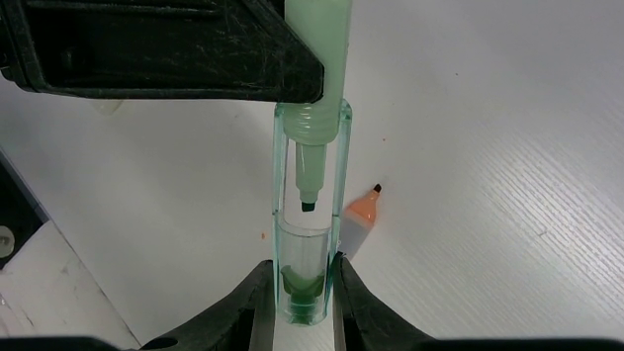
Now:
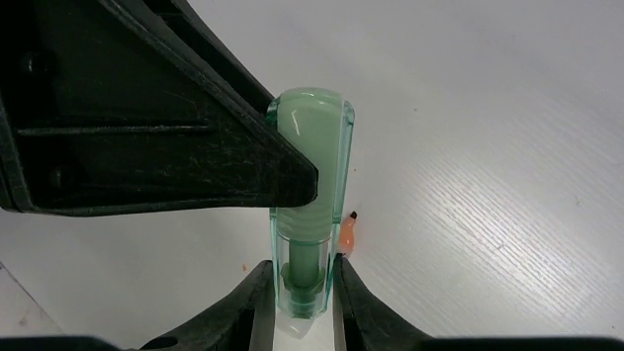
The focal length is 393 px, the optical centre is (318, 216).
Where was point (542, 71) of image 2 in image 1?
[619, 27]
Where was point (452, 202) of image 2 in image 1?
[490, 179]
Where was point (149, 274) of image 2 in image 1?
[174, 235]
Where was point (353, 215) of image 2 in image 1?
[377, 188]
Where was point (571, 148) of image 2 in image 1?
out of view
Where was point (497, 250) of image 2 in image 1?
[539, 237]
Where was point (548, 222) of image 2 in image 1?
[605, 209]
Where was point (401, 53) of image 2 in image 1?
[446, 10]
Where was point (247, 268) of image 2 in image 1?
[266, 236]
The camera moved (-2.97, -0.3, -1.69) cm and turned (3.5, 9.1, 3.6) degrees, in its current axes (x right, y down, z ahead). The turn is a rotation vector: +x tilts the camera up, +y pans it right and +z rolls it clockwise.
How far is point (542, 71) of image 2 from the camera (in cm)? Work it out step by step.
In image 1: (619, 27)
Lens distortion: small
Corrected for the turn = (619, 27) rotated by (-3.5, -9.1, -3.6) degrees = (514, 58)
Parallax in x = 514 - 542 = -28 px
Pixels from centre = 514 - 318 = 196 px
Depth = (focal length * move right - pixels from centre * move ahead) / parallax = (393 * (-2.97) - 196 * (-1.69)) / (-28) = (-1167.21 - (-331.24)) / (-28) = -835.97 / (-28) = 29.9 cm
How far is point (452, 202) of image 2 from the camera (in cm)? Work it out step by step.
In image 1: (490, 179)
Lens distortion: small
Corrected for the turn = (490, 179) rotated by (-3.5, -9.1, -3.6) degrees = (418, 196)
Parallax in x = 418 - 452 = -34 px
Pixels from centre = 418 - 318 = 100 px
Depth = (focal length * move right - pixels from centre * move ahead) / parallax = (393 * (-2.97) - 100 * (-1.69)) / (-34) = (-1167.21 - (-169)) / (-34) = -998.21 / (-34) = 29.4 cm
